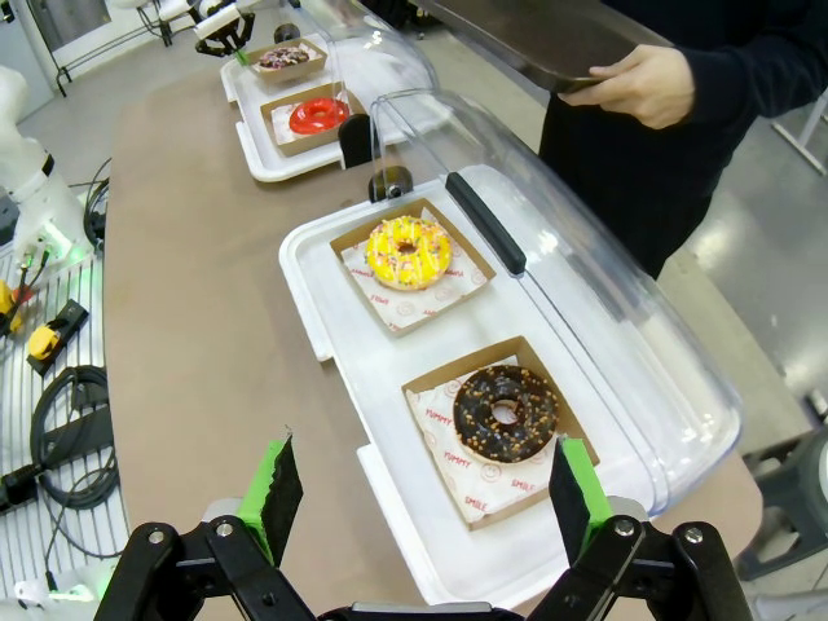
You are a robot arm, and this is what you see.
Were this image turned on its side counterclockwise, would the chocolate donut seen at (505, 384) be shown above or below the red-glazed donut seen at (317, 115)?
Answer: Above.
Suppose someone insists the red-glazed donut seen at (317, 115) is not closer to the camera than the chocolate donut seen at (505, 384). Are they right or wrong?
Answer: Right.
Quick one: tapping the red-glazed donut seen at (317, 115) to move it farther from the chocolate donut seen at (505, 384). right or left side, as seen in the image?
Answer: Right.
